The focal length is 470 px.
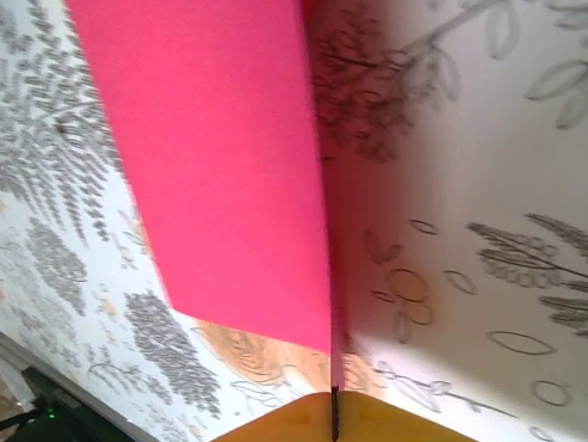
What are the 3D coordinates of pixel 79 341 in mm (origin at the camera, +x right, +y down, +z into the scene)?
(-130, 73, 289)

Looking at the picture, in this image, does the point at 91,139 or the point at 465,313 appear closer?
the point at 465,313

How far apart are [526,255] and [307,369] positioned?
0.254 feet

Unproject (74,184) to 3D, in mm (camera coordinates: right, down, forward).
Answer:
(-82, -14, 181)

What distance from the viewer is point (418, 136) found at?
7.6cm

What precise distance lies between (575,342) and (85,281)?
0.212 metres

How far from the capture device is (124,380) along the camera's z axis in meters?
0.265

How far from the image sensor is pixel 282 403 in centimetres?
15.1

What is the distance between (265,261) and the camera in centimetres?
9.5

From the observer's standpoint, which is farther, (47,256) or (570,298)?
(47,256)

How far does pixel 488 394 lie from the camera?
90 millimetres

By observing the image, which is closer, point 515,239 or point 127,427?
point 515,239

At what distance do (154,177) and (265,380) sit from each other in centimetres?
8.0

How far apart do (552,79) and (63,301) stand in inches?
10.80

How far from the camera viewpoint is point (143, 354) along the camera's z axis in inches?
8.67

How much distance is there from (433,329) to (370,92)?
0.048 meters

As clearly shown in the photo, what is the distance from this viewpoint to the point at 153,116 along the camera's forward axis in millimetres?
95

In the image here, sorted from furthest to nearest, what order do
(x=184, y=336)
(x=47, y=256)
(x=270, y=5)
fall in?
(x=47, y=256)
(x=184, y=336)
(x=270, y=5)

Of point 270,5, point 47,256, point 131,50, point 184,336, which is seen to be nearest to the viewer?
point 270,5

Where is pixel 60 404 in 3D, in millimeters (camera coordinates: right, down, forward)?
(-192, 151, 391)

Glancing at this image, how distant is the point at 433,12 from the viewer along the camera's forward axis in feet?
0.216

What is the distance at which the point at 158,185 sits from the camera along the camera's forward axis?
0.105 m
